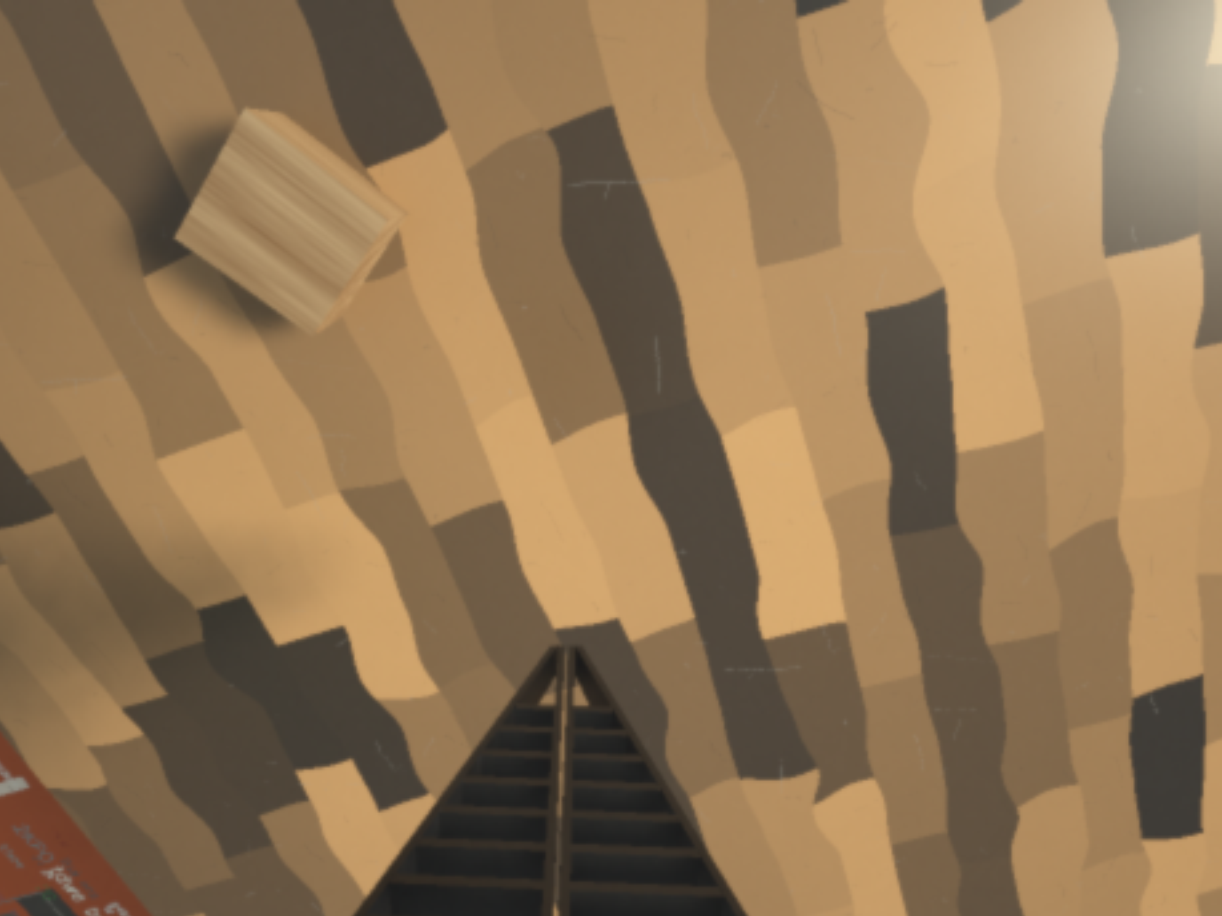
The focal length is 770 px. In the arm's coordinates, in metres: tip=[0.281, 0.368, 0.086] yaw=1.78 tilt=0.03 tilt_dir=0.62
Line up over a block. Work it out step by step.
Block: pixel (288, 219)
Spot straight below the gripper: (569, 507)
Error right in the picture ~ -0.073 m
Error up in the picture ~ 0.088 m
Picture right, in the arm's axes = (cos(yaw), sin(yaw)) = (cos(1.78), sin(1.78)) = (-0.208, 0.978)
Picture up, in the arm's axes = (-sin(yaw), cos(yaw)) = (-0.978, -0.208)
Move = error right * picture right + error up * picture up = -0.073 * (-0.208, 0.978) + 0.088 * (-0.978, -0.208) = (-0.071, -0.090) m
Target = tip + move = (0.281, 0.368) + (-0.071, -0.090) = (0.210, 0.278) m
Distance to move = sqrt((-0.071)**2 + (-0.090)**2) = 0.115 m
Lined up before the move (within 0.02 m)? 0.115 >= 0.02, so no
